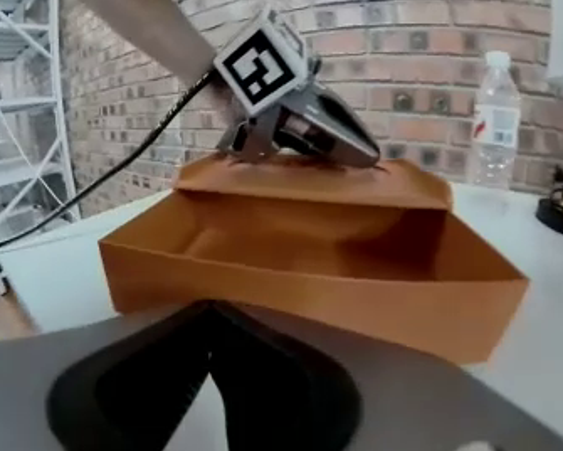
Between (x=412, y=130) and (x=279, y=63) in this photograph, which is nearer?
(x=279, y=63)

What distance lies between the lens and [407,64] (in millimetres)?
466

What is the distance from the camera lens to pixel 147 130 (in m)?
0.784

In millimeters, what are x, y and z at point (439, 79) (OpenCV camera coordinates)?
(345, -282, 457)

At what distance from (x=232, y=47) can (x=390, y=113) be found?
1.473 feet

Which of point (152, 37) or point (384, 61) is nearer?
point (152, 37)

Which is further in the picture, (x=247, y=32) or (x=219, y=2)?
(x=219, y=2)

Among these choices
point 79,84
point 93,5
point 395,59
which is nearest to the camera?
point 93,5

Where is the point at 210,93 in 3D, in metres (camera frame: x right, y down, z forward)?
(-0.073, -0.143, 0.243)

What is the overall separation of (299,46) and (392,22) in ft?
1.344

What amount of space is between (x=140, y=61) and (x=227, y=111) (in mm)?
741

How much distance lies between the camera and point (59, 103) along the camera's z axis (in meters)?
0.905

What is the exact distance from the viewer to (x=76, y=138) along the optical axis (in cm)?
100.6

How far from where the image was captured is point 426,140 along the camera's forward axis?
52.0 cm

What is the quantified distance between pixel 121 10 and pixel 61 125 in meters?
1.344

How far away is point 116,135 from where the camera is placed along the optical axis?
33.79 inches

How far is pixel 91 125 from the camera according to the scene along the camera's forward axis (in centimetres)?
90.9

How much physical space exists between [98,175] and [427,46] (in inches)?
53.63

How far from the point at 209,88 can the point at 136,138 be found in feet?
2.532

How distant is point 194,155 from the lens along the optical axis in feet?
2.466

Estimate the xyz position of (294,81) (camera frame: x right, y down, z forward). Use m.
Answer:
(0.016, -0.119, 0.194)

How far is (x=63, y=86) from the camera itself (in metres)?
0.904

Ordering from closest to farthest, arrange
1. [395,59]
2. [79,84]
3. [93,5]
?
1. [93,5]
2. [395,59]
3. [79,84]
